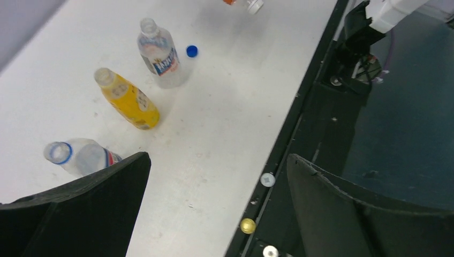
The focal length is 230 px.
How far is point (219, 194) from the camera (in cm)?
51.5
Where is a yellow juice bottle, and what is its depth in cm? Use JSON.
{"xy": [125, 96], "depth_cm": 39.9}
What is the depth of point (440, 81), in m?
0.61
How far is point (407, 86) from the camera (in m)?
0.61
